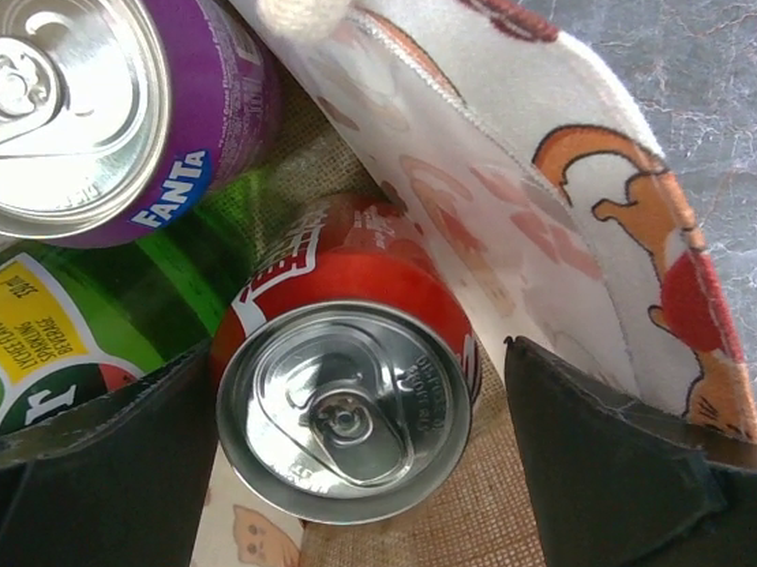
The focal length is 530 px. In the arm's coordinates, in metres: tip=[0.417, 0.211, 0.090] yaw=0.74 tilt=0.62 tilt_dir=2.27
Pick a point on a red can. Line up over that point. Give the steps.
Red can: at (343, 412)
Going straight down, the gripper lands at: (365, 354)
Error right in the image ≈ -0.005 m
Error up in the image ≈ 0.003 m
Image right, in the arm's axes = (cos(yaw), sin(yaw)) = (cos(0.74), sin(0.74)) = (0.738, 0.674)
Image up, in the arm's axes = (-sin(yaw), cos(yaw)) = (-0.674, 0.738)
Move = error right × image right + error up × image up = -0.005 × (0.738, 0.674) + 0.003 × (-0.674, 0.738) = (-0.006, -0.001) m
Target = tip + move = (0.417, 0.211) + (-0.006, -0.001) = (0.411, 0.210) m
Length of the move = √((-0.006)² + (-0.001)²) = 0.006 m
Lined up already (within 0.02 m)? 0.006 < 0.02, so yes
